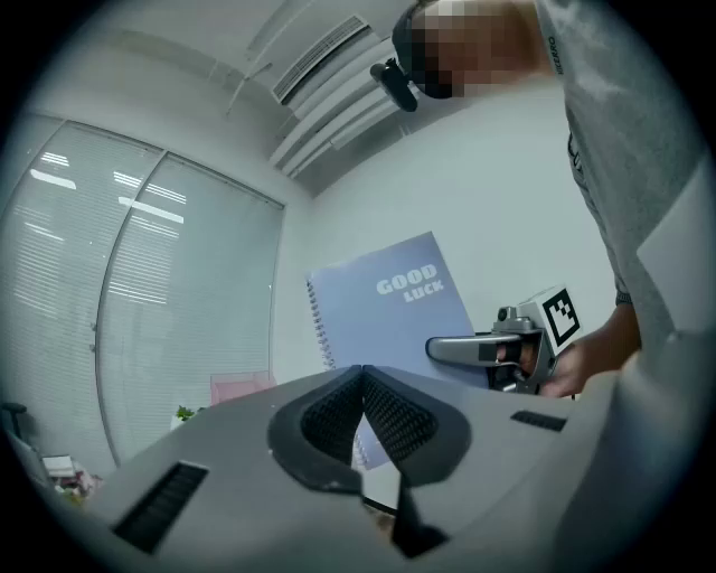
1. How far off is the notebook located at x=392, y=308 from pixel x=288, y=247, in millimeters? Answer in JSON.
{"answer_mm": 1334}
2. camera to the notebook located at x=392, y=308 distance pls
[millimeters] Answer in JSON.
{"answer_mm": 197}
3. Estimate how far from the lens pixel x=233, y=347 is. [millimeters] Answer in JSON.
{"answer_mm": 878}
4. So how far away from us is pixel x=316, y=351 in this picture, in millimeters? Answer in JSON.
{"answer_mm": 1188}
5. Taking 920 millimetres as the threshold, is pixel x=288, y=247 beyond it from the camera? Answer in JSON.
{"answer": true}
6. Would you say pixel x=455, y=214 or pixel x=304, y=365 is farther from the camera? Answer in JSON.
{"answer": "pixel x=304, y=365"}
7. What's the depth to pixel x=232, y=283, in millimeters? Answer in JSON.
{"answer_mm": 952}
